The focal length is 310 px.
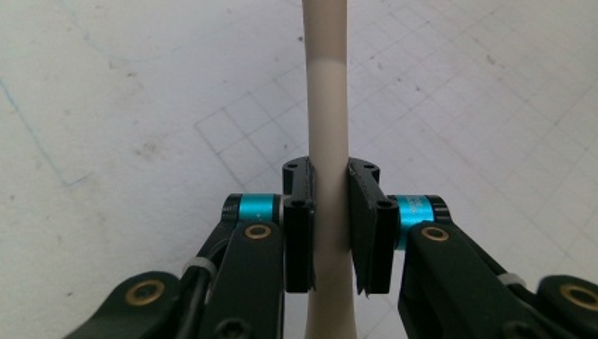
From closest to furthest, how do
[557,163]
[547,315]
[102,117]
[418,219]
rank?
[547,315]
[418,219]
[102,117]
[557,163]

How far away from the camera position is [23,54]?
184 millimetres

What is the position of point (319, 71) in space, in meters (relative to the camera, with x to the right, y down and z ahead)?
(0.006, -0.029, 0.091)

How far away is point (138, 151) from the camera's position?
166 millimetres

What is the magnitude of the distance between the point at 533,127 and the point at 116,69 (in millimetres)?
275

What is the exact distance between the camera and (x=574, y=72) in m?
0.236

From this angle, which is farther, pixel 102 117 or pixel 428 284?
pixel 102 117

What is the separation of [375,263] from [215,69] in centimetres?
16.4

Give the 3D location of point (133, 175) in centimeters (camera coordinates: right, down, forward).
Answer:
(-8.7, 0.3, 16.0)

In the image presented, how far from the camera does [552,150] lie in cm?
20.1

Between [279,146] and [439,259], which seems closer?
[439,259]

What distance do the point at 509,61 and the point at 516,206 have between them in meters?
0.123

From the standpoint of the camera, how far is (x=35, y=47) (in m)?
0.187

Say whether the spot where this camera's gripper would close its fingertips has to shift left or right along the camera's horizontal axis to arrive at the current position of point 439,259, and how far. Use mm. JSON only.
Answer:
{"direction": "right", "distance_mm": 19}

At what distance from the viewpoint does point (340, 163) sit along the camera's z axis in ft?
0.320

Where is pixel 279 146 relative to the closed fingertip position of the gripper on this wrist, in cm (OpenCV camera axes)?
(-2.1, -2.1, 6.4)

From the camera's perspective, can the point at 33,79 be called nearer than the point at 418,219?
No

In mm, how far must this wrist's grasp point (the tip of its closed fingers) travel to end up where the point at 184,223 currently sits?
80

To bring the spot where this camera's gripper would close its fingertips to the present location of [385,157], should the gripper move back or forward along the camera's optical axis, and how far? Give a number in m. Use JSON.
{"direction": "forward", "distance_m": 0.069}

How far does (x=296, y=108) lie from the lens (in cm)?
19.1

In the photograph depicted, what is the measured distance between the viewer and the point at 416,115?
19.9cm

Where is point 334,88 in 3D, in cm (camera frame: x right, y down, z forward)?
(1.1, -2.4, 9.1)

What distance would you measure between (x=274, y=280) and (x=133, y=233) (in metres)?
0.120

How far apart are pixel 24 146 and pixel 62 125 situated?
0.79 inches

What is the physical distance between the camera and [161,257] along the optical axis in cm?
14.4

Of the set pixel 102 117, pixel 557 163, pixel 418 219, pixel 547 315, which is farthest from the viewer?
pixel 557 163

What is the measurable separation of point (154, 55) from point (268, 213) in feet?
0.538
